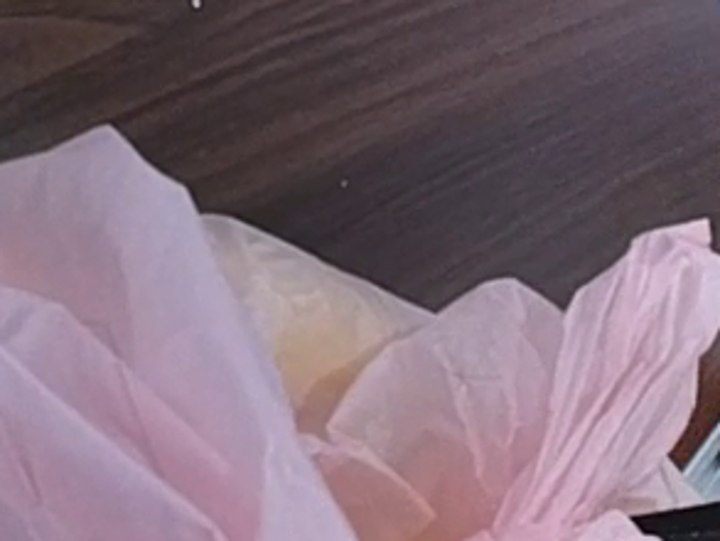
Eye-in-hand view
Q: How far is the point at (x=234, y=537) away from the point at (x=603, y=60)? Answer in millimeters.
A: 384 mm.
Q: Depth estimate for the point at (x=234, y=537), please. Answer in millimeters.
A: 102 mm.
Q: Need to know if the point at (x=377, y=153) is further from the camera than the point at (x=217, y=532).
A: Yes.
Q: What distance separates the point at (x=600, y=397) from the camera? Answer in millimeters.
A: 161 mm.
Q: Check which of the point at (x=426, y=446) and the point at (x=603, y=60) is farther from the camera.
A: The point at (x=603, y=60).
